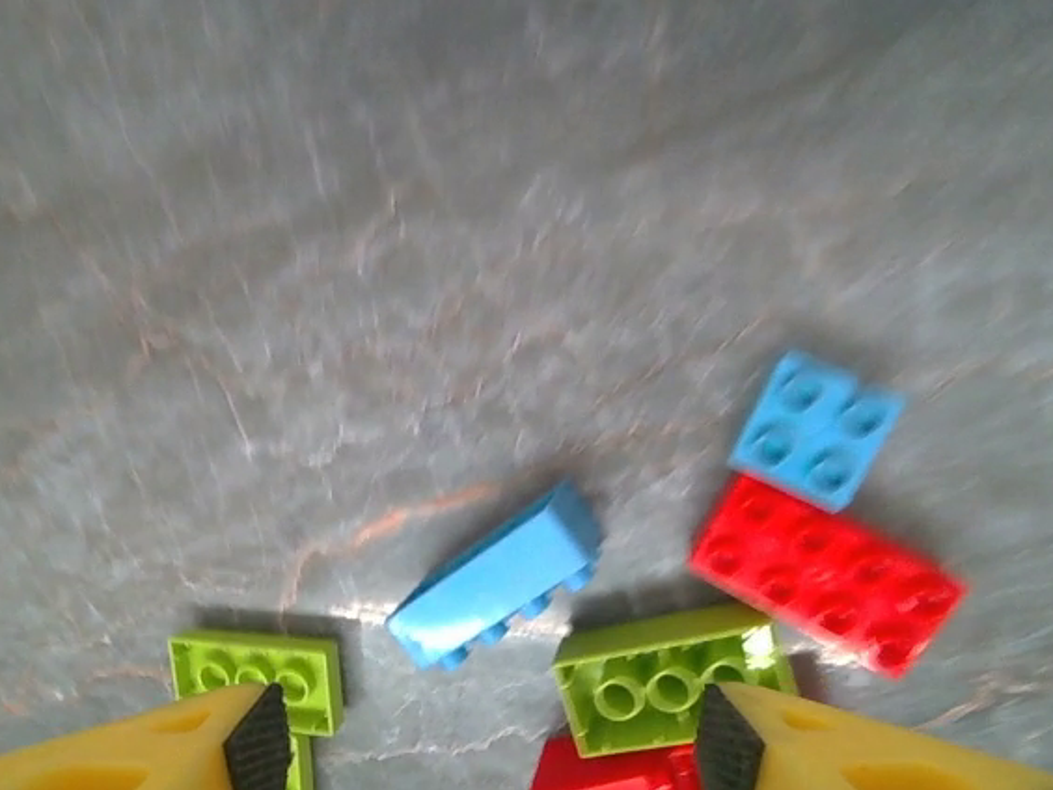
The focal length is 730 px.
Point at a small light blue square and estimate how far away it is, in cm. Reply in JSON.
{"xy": [817, 429], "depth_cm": 18.8}
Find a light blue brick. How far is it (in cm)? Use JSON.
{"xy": [498, 576], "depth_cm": 20.7}
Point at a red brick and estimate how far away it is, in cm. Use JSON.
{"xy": [826, 572], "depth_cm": 19.5}
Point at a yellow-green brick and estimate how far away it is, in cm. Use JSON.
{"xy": [668, 677], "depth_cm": 22.0}
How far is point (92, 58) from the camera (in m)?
0.244
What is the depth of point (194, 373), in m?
0.257
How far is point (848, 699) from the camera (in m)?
0.218
